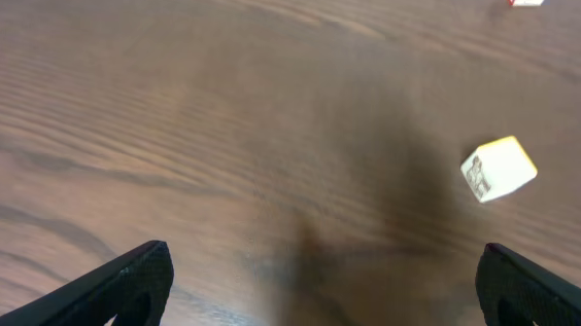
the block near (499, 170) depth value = 214 mm.
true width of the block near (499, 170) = 41 mm.
